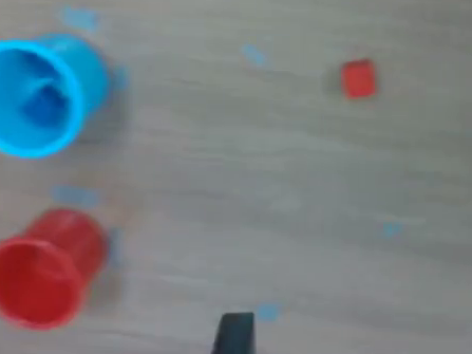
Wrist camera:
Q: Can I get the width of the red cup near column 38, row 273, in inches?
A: 3.3 inches, roughly.
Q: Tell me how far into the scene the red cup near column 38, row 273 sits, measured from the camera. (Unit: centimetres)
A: Its depth is about 65.0 centimetres.
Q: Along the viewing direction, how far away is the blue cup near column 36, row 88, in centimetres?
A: 58.9 centimetres.
